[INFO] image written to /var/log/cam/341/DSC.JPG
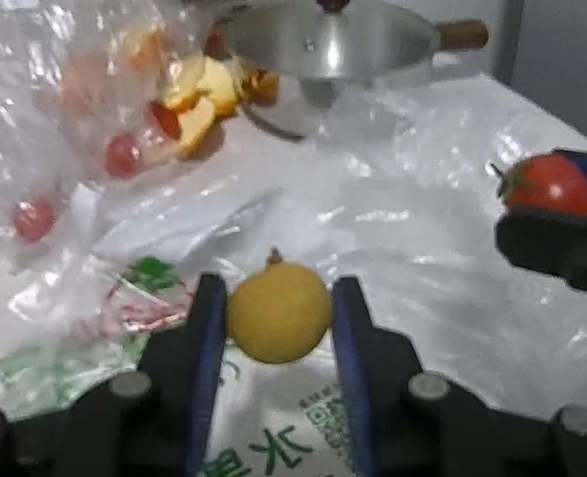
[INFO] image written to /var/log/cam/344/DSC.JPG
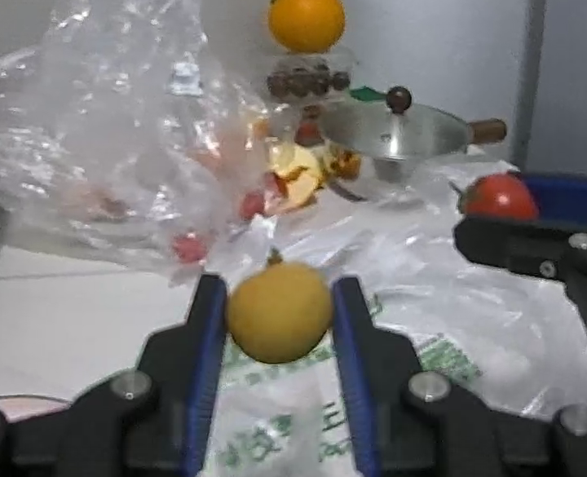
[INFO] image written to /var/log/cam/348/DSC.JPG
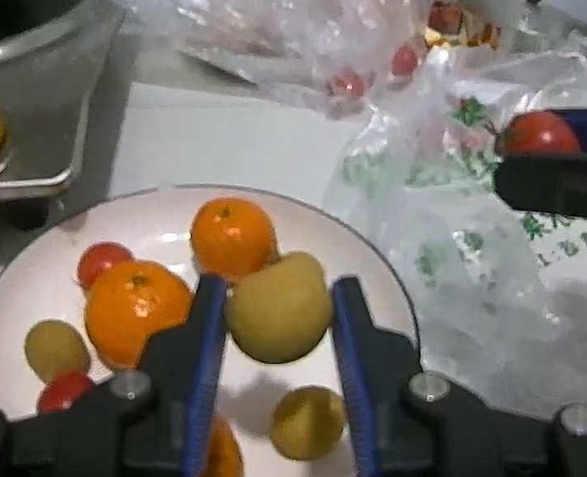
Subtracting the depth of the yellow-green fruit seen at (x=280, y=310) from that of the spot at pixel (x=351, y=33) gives 26.4 centimetres.
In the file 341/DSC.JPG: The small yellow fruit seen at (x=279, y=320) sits 11.2 centimetres from the camera.
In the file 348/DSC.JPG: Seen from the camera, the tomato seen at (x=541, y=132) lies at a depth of 13.9 centimetres.
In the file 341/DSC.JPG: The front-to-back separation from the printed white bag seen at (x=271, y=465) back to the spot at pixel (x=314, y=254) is 5.3 centimetres.
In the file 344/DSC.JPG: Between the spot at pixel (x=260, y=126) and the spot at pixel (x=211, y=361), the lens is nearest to the spot at pixel (x=211, y=361).
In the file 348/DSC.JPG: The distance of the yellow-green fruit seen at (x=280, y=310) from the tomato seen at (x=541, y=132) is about 9.7 centimetres.
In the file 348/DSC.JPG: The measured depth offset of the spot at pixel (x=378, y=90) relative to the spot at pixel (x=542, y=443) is 32.4 centimetres.
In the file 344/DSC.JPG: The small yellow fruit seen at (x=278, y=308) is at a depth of 11.3 centimetres.
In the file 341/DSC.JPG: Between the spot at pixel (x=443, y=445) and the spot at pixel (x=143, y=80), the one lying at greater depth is the spot at pixel (x=143, y=80).
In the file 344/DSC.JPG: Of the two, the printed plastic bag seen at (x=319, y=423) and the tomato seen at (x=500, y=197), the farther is the printed plastic bag.
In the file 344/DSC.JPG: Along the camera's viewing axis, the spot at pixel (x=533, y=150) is 72.7 centimetres out.
